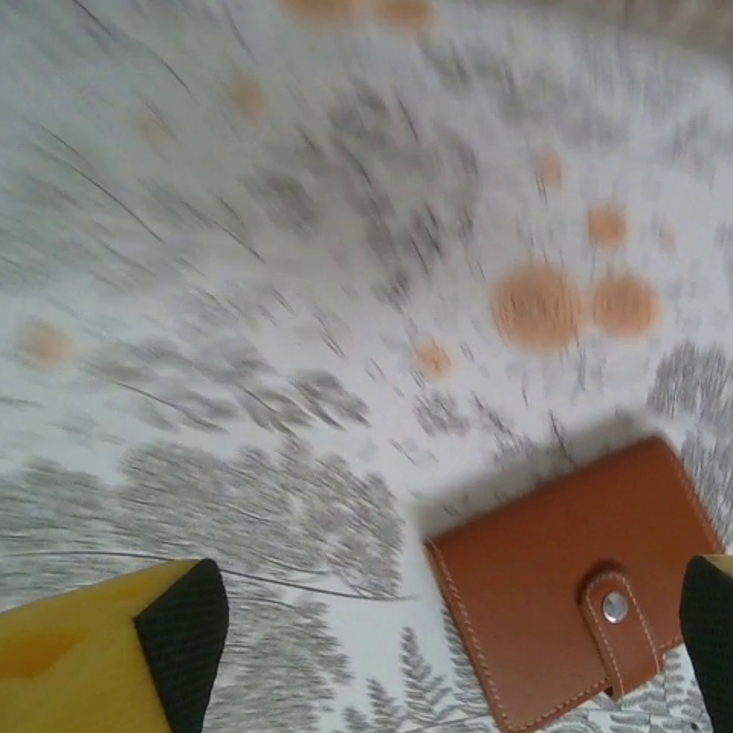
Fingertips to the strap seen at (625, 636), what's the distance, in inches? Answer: Looks like 5.7 in.
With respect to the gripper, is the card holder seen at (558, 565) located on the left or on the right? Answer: My answer: right.
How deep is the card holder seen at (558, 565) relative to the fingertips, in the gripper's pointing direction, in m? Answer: I'd say 0.093 m.
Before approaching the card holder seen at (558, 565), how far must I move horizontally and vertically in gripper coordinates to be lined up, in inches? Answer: Move 1.6 in to the right and 3.4 in down.
